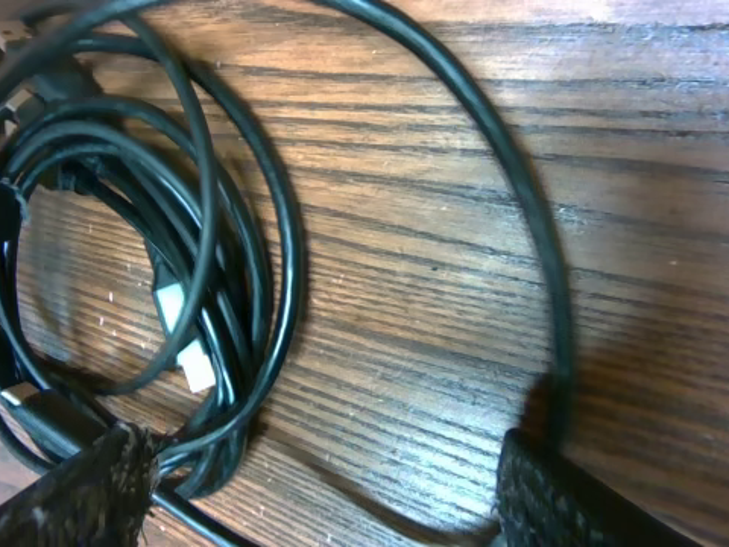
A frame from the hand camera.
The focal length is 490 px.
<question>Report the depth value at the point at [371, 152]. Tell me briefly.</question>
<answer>The point at [371, 152] lies at roughly 10.8 centimetres from the camera.</answer>
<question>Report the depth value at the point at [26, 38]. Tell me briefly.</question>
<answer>The point at [26, 38] lies at roughly 14.4 centimetres from the camera.</answer>
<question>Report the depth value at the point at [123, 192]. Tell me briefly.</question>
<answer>The point at [123, 192] lies at roughly 13.2 centimetres from the camera.</answer>
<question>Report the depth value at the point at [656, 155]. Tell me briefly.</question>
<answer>The point at [656, 155] lies at roughly 8.6 centimetres from the camera.</answer>
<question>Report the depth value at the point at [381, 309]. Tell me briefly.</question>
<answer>The point at [381, 309] lies at roughly 11.3 centimetres from the camera.</answer>
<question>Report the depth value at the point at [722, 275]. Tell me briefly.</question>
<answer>The point at [722, 275] lies at roughly 8.5 centimetres from the camera.</answer>
